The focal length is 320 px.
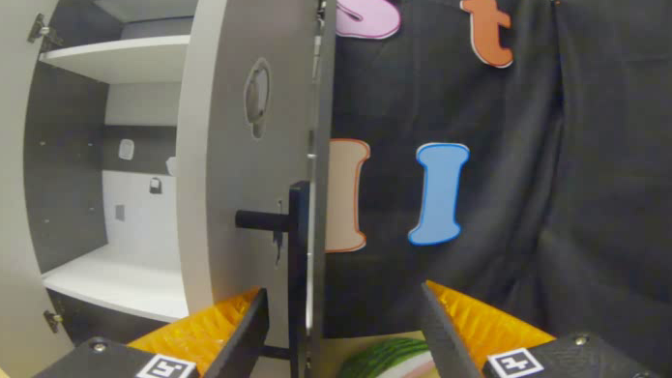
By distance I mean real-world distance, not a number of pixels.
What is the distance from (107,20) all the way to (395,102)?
2.447 ft

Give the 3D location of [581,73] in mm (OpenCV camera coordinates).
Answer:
(758, -375, 665)

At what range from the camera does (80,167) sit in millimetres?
476

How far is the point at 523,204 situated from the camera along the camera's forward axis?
2.607ft

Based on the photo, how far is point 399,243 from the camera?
0.803m

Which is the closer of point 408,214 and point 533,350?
point 533,350

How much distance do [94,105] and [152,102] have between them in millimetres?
142

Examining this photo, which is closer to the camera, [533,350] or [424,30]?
[533,350]

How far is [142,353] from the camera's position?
7.3 cm

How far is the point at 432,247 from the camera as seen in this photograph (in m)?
0.813

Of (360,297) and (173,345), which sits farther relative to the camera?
(360,297)

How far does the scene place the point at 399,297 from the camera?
835mm

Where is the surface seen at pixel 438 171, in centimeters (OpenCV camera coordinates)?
(26.7, -4.8, 77.3)

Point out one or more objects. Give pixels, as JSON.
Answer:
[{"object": "watermelon slice", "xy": [384, 368]}]

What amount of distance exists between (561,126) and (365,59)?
0.641 m

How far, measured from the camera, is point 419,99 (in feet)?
2.416

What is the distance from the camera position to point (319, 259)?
385 millimetres

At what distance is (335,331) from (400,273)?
0.933 ft
